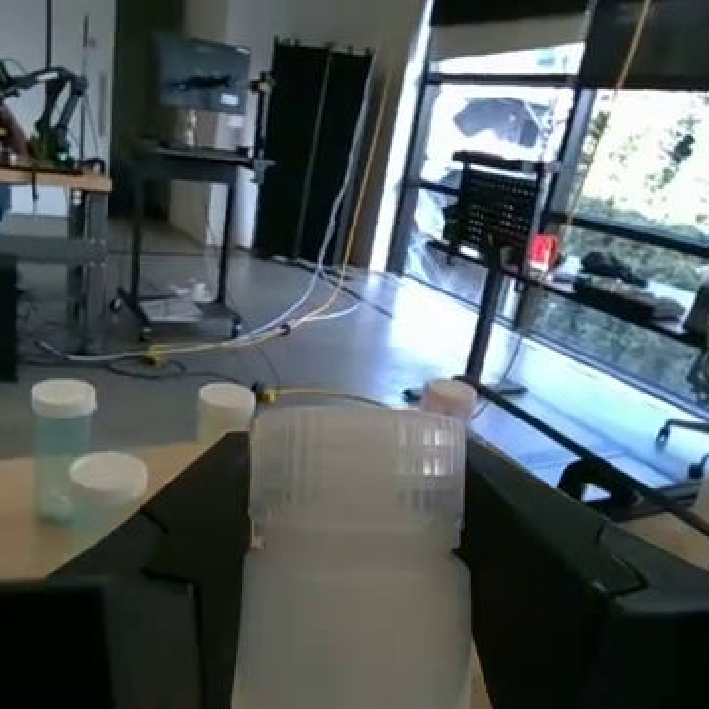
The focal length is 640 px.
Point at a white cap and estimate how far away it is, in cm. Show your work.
Pixel: (64, 396)
Edges: (32, 398), (95, 398)
Apparent size = 95 - 32 = 63 px
Actual size ≈ 2.6 cm
Distance from the camera = focal length × actual size / apparent size = 640 × 2.6 / 63 = 26.4 cm
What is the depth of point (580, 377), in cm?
367.9
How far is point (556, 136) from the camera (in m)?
3.906
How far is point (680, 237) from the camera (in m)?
3.384
